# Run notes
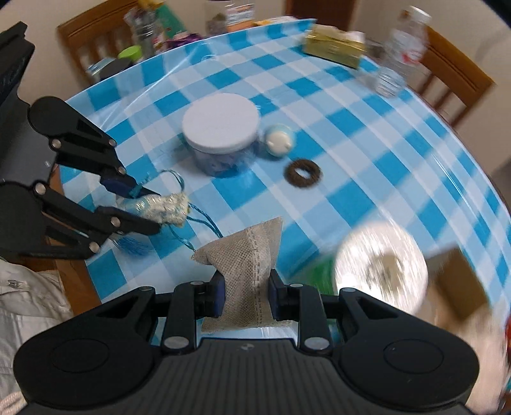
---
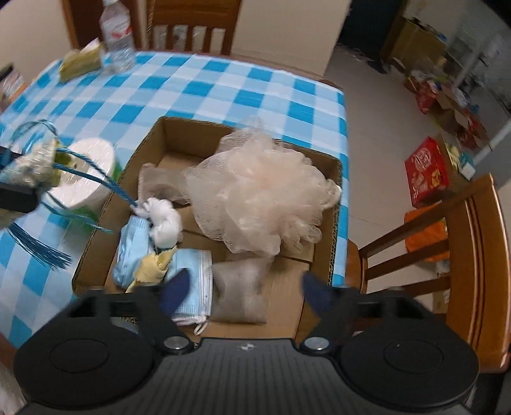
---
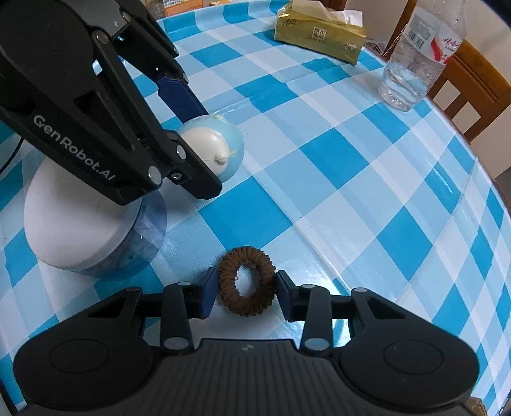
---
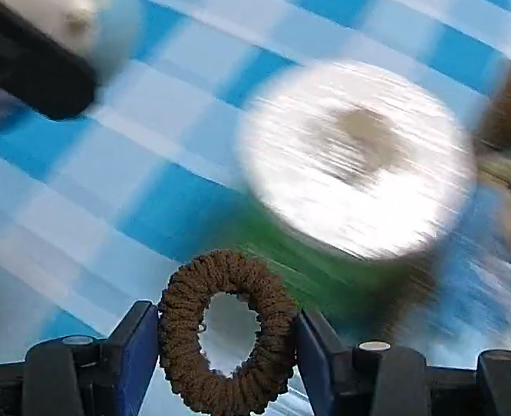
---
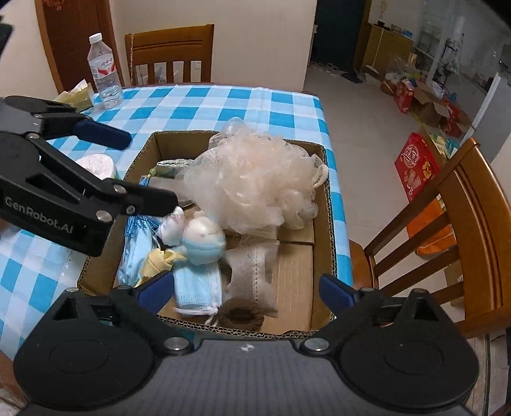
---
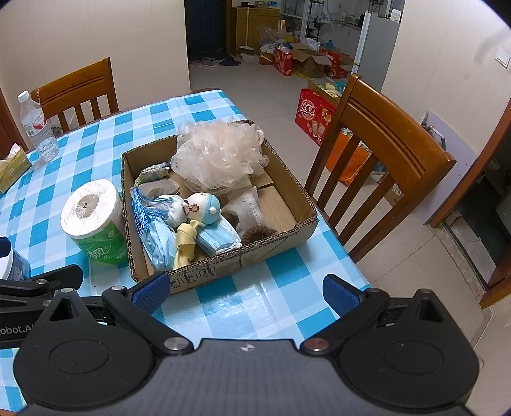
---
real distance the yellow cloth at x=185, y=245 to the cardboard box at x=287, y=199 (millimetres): 178
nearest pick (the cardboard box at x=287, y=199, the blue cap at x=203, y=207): blue cap
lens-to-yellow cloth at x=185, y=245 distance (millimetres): 302
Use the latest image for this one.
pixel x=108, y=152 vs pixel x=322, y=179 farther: pixel x=322, y=179
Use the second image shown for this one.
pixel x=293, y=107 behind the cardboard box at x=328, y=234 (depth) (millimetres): 180
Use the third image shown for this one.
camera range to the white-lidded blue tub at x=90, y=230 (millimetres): 109
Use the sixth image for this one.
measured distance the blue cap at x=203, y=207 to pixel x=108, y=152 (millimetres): 360
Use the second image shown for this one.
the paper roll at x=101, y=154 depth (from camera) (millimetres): 225
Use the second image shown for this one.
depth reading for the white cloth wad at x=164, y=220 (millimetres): 245
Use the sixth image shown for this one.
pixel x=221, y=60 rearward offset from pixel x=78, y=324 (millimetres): 2798
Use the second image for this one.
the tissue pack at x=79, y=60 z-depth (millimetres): 402
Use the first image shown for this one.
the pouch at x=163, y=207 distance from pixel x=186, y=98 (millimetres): 296
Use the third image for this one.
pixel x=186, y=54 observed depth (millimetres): 267
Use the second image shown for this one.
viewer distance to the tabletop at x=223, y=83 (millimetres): 449
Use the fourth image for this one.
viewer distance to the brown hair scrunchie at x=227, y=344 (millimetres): 294
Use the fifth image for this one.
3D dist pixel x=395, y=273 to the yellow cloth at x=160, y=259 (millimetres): 1209
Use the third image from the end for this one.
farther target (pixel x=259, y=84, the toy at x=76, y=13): pixel x=259, y=84
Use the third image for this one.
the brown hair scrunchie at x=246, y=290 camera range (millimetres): 170
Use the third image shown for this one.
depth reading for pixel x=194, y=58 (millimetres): 263
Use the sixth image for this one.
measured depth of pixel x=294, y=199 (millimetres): 363
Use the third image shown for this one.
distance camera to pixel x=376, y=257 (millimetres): 184
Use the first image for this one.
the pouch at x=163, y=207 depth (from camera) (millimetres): 175
